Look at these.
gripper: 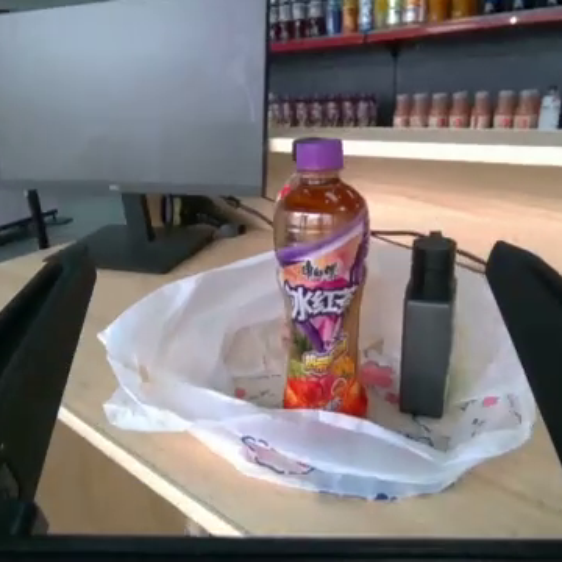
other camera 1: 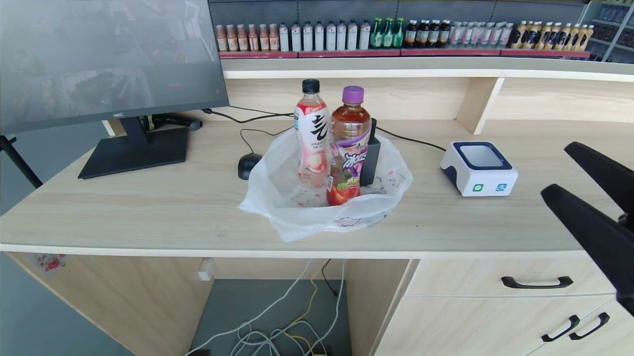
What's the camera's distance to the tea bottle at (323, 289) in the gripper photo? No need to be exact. about 332 mm
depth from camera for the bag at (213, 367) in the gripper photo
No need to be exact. about 485 mm
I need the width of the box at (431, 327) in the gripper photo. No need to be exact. about 36 mm
